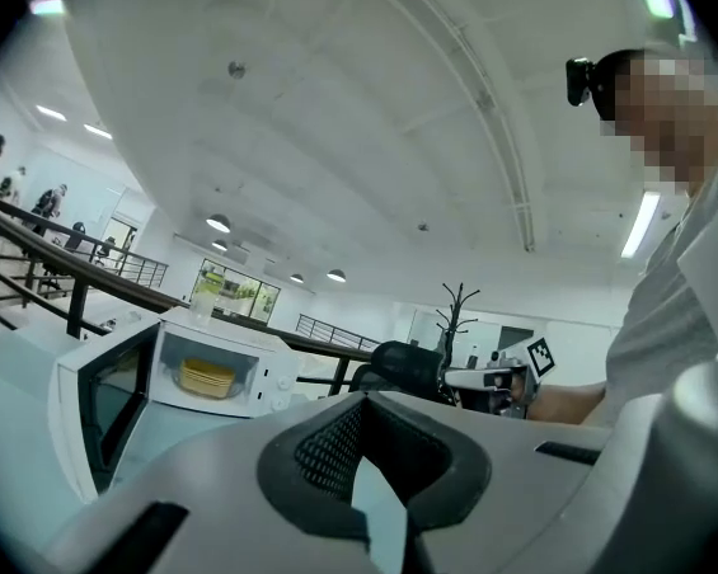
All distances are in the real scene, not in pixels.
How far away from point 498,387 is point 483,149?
289.4cm

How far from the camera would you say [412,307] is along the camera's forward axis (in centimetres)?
504.7

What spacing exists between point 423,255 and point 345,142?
3122 mm

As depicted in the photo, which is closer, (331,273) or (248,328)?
(248,328)

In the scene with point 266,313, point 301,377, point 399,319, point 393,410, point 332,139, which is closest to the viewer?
point 393,410

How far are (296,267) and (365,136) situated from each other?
4.614m

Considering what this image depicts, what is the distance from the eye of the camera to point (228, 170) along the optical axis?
3.401 m

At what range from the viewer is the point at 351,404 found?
0.293ft

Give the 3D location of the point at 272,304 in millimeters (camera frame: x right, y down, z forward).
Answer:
(-2913, 556, 6135)

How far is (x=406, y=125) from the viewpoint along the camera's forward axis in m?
2.065

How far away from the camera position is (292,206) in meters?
4.366

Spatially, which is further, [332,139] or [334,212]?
[334,212]

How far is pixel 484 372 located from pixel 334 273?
5018 millimetres

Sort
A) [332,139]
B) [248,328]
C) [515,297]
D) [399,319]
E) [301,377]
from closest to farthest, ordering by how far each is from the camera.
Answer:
[248,328] < [301,377] < [332,139] < [515,297] < [399,319]

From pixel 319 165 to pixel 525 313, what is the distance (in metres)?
4.568

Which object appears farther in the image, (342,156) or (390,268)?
(390,268)

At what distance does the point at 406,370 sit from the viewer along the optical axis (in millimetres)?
750

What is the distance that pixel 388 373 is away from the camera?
2.561 feet

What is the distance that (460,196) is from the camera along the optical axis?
2815 mm

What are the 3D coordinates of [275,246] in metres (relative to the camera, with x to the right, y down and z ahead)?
(-2.748, -1.337, 5.992)

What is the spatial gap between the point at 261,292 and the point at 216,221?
3220 mm

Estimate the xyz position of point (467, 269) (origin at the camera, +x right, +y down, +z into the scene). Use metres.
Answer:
(2.350, -0.398, 3.852)

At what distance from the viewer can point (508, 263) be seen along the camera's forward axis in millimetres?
3250
